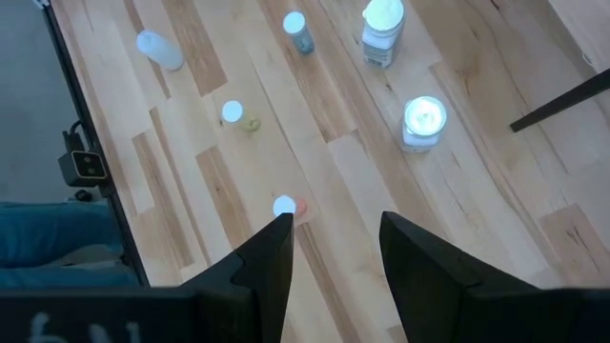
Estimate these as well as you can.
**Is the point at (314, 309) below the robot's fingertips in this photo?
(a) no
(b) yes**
b

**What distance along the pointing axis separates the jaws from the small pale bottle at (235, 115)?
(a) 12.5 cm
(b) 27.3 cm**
b

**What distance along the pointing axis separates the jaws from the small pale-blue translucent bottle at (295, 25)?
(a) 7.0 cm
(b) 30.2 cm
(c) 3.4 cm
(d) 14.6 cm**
b

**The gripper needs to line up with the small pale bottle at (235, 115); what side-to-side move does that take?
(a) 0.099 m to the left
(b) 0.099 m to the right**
a

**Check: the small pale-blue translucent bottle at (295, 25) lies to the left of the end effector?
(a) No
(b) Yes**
b

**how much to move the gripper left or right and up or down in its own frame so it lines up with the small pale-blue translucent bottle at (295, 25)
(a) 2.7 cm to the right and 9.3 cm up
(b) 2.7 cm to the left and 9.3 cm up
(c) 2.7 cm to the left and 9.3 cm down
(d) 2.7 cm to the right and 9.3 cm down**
b

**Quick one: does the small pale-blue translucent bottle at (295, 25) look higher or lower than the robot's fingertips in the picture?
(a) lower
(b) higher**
b

